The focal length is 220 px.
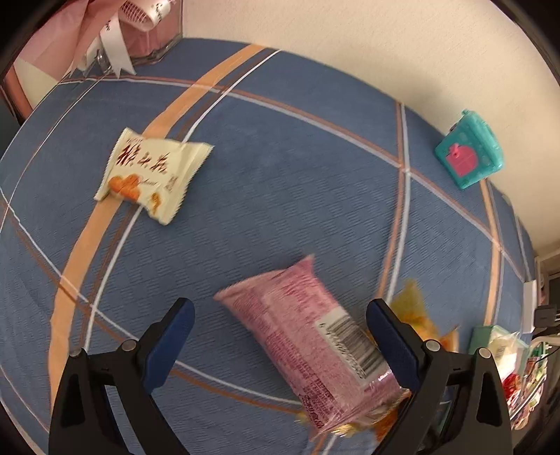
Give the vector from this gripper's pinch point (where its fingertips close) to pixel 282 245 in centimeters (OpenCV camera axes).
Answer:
(0.3, -3.2, 1.3)

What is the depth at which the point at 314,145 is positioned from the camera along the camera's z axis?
0.563ft

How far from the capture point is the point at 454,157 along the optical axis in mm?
193

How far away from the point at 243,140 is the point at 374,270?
14.5 centimetres

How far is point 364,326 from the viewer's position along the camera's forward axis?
5.48 inches

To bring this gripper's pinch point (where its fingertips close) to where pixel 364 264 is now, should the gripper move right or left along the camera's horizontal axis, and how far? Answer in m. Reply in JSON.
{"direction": "right", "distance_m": 0.064}

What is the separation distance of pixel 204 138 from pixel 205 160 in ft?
0.08

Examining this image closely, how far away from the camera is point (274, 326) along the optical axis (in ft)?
0.34

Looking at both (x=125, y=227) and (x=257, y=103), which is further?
(x=257, y=103)

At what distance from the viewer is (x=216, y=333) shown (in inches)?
4.78

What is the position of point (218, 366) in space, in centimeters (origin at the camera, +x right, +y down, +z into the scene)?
(-3.8, 8.0, 11.6)

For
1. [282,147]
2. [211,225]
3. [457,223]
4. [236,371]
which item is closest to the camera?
[236,371]

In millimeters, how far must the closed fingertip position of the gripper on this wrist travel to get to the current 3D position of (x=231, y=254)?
40

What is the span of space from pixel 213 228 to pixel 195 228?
13 mm

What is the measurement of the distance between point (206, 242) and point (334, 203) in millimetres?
97

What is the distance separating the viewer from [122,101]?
155 millimetres

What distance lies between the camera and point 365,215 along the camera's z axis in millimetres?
161

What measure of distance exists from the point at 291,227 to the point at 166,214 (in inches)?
3.35

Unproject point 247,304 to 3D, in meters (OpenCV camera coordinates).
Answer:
(-0.017, 0.035, 0.115)

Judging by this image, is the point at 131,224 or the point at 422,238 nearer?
the point at 131,224

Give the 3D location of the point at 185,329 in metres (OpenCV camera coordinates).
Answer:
(-0.046, 0.044, 0.093)

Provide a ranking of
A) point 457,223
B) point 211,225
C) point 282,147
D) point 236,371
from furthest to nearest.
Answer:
1. point 457,223
2. point 282,147
3. point 211,225
4. point 236,371

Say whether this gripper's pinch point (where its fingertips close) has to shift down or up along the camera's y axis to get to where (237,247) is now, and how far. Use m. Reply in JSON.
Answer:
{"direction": "up", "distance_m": 0.031}

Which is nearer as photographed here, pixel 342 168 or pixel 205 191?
pixel 205 191

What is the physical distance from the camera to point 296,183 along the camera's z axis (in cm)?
15.8

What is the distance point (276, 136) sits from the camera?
16.7 cm

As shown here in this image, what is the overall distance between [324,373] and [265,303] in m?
0.05
